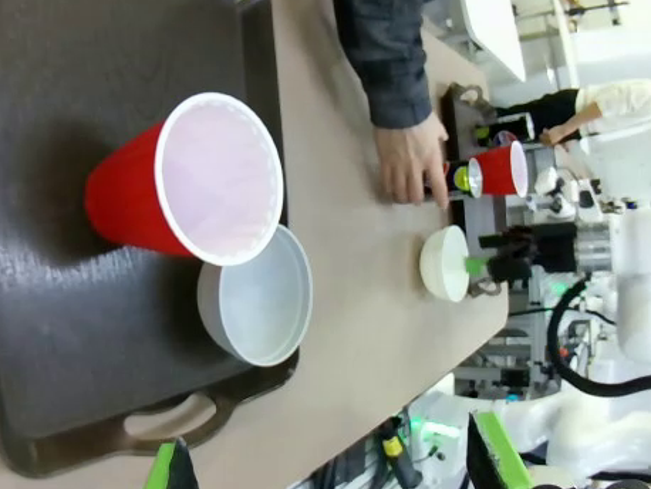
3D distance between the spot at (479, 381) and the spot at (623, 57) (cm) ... 277
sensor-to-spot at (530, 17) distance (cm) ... 380
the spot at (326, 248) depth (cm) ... 58
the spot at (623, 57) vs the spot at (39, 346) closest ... spot at (39, 346)
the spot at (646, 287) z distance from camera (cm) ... 57
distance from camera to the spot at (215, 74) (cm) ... 45
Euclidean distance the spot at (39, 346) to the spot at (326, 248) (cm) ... 34
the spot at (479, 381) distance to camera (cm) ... 303
